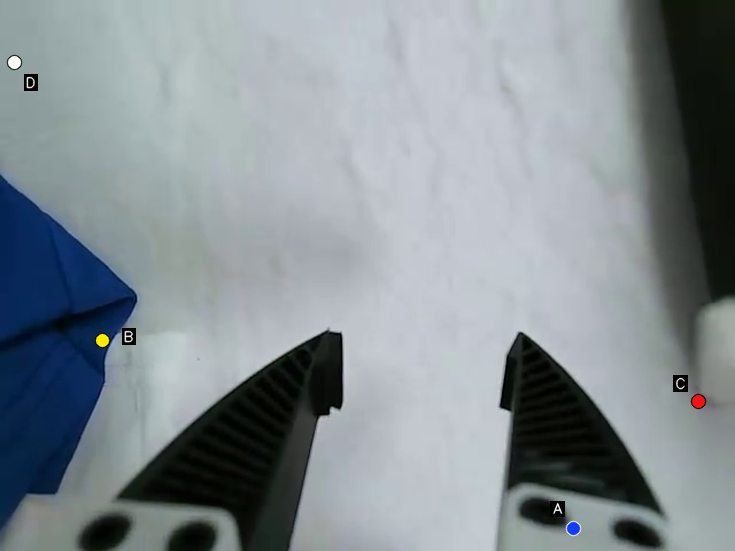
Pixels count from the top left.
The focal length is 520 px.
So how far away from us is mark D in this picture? 18.0 cm
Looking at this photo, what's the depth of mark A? 7.1 cm
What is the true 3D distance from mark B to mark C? 20.5 cm
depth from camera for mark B 18.2 cm
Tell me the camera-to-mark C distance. 17.5 cm
